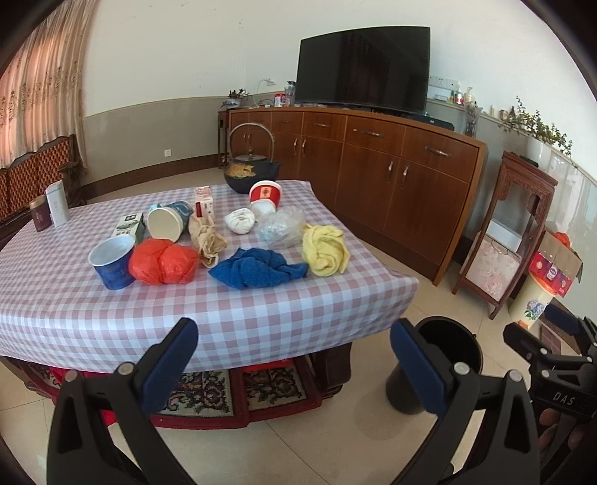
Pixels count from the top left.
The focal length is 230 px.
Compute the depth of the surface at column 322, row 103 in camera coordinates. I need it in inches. I'd say 59.0 inches.
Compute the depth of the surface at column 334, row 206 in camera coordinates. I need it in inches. I'd say 57.3 inches.
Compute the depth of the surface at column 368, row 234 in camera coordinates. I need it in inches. I'd say 51.9 inches.
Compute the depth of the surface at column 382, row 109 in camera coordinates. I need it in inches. I'd say 46.7 inches.
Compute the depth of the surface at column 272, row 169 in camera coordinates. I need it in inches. I'd say 22.2 inches.
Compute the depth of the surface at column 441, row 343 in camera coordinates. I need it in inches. I'd say 21.8 inches.
